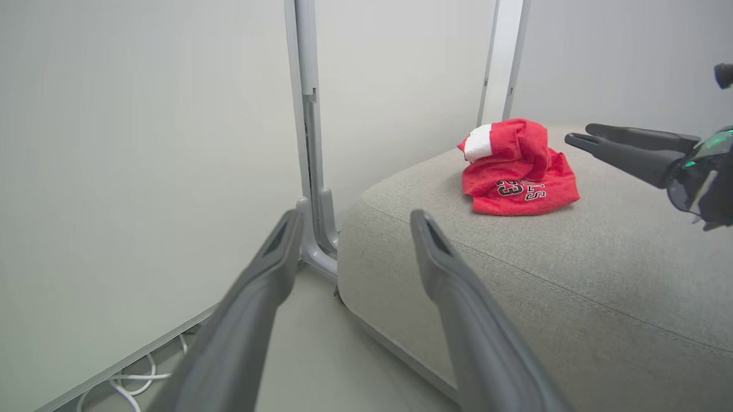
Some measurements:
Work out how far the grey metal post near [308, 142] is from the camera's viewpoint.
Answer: roughly 0.709 meters
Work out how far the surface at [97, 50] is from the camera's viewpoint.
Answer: roughly 0.367 meters
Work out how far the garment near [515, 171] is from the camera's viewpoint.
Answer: roughly 0.404 meters
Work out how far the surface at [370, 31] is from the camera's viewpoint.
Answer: roughly 0.745 meters
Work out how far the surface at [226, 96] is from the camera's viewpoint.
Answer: roughly 0.519 meters
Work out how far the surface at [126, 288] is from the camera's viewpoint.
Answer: roughly 0.474 meters
